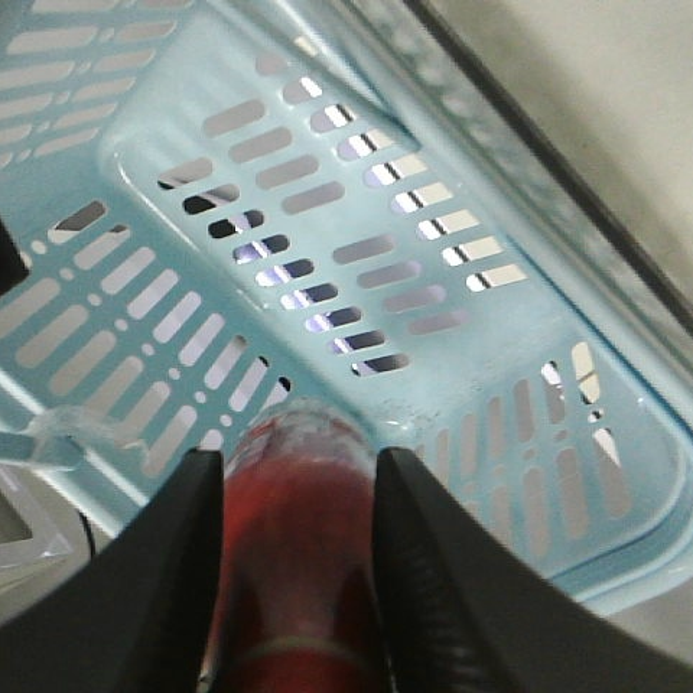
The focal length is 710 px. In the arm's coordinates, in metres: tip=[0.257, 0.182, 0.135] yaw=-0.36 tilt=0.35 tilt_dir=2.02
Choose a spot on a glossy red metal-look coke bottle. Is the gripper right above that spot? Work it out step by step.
Glossy red metal-look coke bottle: pixel (296, 621)
Where the gripper would land: (297, 502)
Offset right in the image ≈ 0.006 m
Offset up in the image ≈ -0.006 m
Image right, in the arm's axes = (cos(yaw), sin(yaw)) = (cos(-0.36), sin(-0.36)) = (0.936, -0.352)
Image up, in the arm's axes = (-sin(yaw), cos(yaw)) = (0.352, 0.936)
Move = offset right * image right + offset up * image up = 0.006 * (0.936, -0.352) + (-0.006) * (0.352, 0.936) = (0.004, -0.008) m
Target = tip + move = (0.257, 0.182) + (0.004, -0.008) = (0.261, 0.174) m
Distance to move = sqrt(0.004^2 + (-0.008)^2) = 0.009 m
Lined up (within 0.02 m)? 0.009 < 0.02, so yes
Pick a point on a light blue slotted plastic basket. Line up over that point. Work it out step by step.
Light blue slotted plastic basket: pixel (256, 223)
Where the gripper would land: (297, 502)
Offset right in the image ≈ -0.083 m
Offset up in the image ≈ 0.049 m
Image right, in the arm's axes = (cos(yaw), sin(yaw)) = (cos(-0.36), sin(-0.36)) = (0.936, -0.352)
Image up, in the arm's axes = (-sin(yaw), cos(yaw)) = (0.352, 0.936)
Move = offset right * image right + offset up * image up = -0.083 * (0.936, -0.352) + 0.049 * (0.352, 0.936) = (-0.060, 0.075) m
Target = tip + move = (0.257, 0.182) + (-0.060, 0.075) = (0.197, 0.257) m
Distance to move = sqrt((-0.060)^2 + 0.075^2) = 0.096 m
Lined up to begin with (within 0.02 m)? 0.096 >= 0.02, so no
